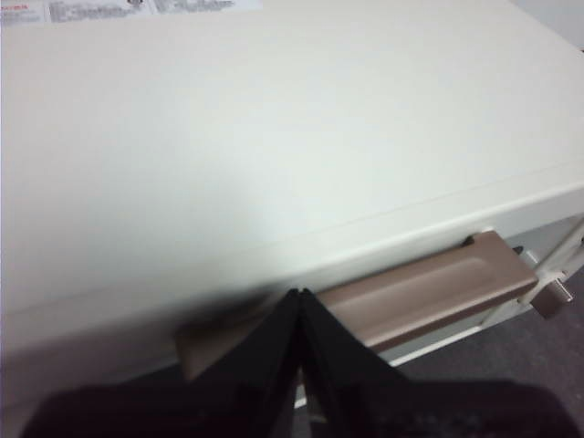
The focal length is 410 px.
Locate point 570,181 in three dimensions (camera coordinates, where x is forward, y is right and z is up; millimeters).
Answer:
(177, 116, 16)

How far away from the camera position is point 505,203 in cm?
16.4

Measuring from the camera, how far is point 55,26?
21.1 cm

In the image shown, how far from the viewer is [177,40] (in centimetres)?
21.4

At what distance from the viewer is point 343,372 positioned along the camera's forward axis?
3.19 inches

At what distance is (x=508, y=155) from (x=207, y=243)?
5.35 inches

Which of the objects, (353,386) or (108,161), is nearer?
(353,386)

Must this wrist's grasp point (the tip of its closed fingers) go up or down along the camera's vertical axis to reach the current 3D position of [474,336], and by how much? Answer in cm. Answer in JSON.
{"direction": "down", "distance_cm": 7.0}

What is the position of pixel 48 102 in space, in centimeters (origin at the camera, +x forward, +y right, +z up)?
(17.2, -10.3, 4.8)

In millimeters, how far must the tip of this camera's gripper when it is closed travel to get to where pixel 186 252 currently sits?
43

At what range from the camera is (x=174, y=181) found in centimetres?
15.1

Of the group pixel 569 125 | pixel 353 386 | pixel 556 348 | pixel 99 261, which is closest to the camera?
pixel 353 386

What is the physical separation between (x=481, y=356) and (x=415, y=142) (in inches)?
9.46

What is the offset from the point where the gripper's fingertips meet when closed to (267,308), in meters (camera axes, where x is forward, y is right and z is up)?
(0.017, -0.012, -0.001)

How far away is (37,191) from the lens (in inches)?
5.57

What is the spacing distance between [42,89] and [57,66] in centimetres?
1.9

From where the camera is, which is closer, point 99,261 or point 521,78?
point 99,261

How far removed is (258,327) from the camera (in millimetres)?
103

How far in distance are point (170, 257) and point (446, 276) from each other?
99 mm

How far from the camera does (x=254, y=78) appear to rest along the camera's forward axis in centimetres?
20.1

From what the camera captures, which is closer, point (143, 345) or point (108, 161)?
point (143, 345)

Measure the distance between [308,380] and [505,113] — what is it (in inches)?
6.59

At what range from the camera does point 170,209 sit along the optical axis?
0.468 ft

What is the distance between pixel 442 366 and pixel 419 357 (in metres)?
0.019

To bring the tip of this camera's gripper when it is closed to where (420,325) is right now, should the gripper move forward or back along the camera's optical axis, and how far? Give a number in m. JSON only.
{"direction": "forward", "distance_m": 0.018}

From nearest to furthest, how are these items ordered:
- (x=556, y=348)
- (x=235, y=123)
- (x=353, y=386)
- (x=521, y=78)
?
(x=353, y=386)
(x=235, y=123)
(x=521, y=78)
(x=556, y=348)

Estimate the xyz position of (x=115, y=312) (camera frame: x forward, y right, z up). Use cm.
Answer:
(11.7, -5.2, -2.6)
